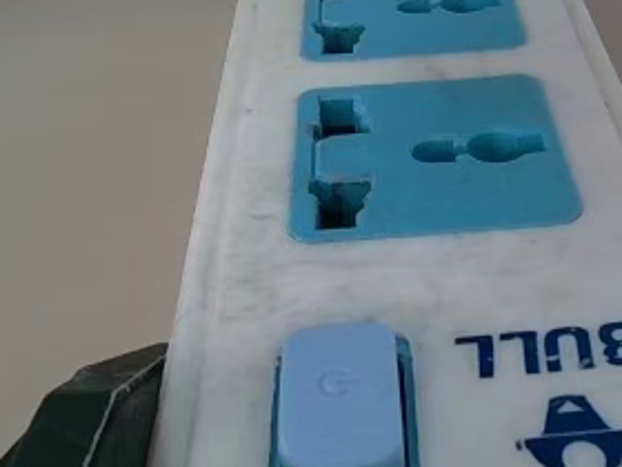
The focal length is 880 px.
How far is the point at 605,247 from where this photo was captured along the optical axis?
89 mm

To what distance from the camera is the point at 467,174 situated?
0.102 meters

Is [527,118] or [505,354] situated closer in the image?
[505,354]

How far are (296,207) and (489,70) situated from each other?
0.038m

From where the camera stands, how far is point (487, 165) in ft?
0.338

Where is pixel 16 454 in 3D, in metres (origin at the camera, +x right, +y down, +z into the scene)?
(-0.024, 0.018, 0.071)

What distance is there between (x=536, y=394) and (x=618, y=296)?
0.015 m

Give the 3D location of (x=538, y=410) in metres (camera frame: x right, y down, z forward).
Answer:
(0.020, 0.015, 0.073)

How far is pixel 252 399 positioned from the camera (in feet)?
0.256

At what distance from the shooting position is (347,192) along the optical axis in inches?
4.11

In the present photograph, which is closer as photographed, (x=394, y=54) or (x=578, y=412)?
(x=578, y=412)

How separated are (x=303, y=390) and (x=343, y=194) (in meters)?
0.036

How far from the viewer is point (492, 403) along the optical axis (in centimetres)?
7.5

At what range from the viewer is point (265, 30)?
138 mm

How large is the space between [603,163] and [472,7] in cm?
4.8

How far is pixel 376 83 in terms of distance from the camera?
0.121 meters

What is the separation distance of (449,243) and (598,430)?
0.028m

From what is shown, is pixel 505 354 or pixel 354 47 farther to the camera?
pixel 354 47

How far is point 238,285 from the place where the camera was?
91mm

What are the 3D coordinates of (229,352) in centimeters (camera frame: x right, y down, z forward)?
(-0.8, 1.1, 8.3)
